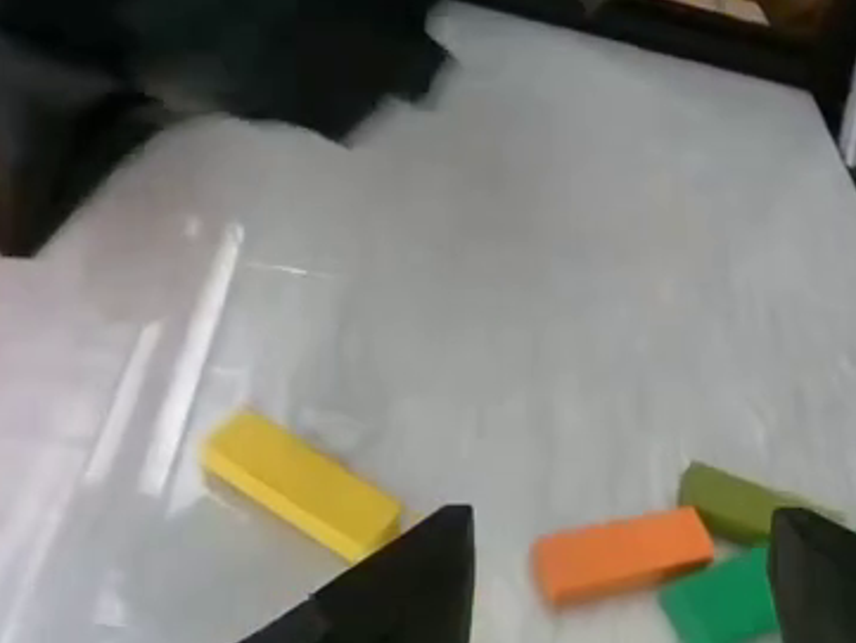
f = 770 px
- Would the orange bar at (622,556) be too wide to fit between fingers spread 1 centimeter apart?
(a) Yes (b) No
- a
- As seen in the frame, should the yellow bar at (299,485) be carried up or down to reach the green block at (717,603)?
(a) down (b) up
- a
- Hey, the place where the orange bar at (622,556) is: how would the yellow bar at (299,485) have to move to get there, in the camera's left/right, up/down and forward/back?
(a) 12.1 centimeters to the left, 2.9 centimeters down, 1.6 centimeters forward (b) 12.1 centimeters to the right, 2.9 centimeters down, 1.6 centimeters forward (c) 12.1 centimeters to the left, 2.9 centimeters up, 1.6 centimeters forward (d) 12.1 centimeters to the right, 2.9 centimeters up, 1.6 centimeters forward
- b
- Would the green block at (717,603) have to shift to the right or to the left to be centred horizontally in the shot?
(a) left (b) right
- a
